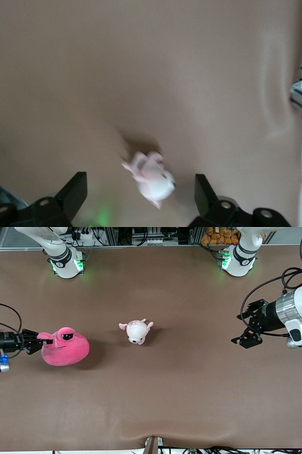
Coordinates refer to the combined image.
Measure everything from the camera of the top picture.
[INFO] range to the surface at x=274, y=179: 74 centimetres
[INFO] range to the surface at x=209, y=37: 46 centimetres
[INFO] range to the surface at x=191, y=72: 50 centimetres
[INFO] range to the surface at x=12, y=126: 59 centimetres
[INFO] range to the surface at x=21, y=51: 47 centimetres
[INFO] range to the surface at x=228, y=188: 77 centimetres
